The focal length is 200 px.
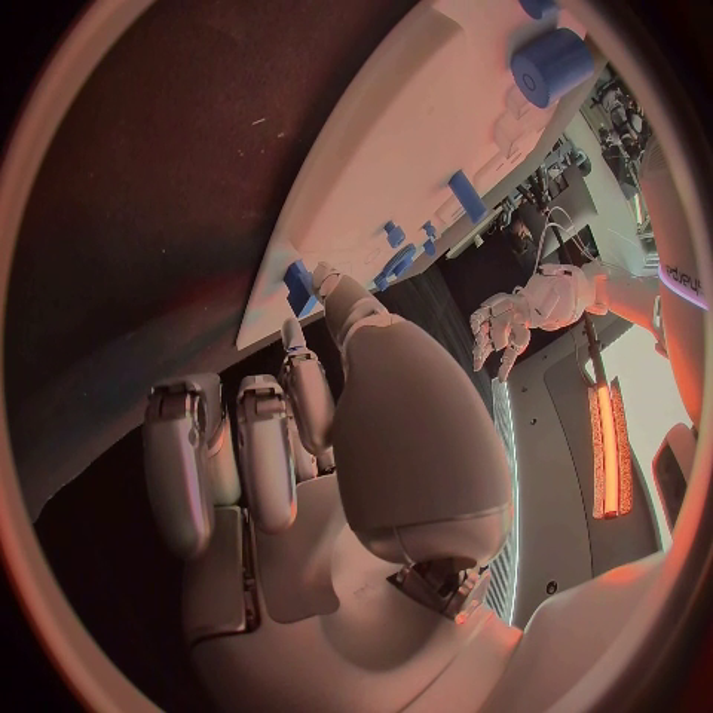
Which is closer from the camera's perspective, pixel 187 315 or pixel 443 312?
pixel 187 315

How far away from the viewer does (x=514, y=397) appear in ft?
7.79

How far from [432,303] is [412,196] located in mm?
1807

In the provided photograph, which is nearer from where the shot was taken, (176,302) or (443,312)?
(176,302)

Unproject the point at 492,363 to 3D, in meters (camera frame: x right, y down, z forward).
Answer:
(2.547, 0.087, 3.099)

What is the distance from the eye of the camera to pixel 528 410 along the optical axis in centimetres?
195.2

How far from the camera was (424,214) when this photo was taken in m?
0.19

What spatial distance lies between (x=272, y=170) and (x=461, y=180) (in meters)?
0.14

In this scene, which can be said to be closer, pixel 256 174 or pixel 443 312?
pixel 256 174

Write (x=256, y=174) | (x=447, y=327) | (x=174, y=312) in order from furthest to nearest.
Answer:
(x=447, y=327)
(x=174, y=312)
(x=256, y=174)

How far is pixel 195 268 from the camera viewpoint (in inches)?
3.00

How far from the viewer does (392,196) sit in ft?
0.36

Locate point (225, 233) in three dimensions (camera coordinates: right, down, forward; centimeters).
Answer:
(-5.8, -4.6, 7.6)

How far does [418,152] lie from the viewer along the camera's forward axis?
80mm

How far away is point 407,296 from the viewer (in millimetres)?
1285

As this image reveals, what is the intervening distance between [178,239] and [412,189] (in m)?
0.14

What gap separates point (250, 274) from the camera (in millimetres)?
114

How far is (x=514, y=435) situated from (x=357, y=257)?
263.0 cm

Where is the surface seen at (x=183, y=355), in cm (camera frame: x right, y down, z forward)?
(-12.4, -0.1, 11.8)

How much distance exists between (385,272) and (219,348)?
237mm

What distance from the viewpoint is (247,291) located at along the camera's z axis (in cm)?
12.6

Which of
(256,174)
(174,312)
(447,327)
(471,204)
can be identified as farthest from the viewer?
(447,327)

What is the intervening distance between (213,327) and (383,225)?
142 mm
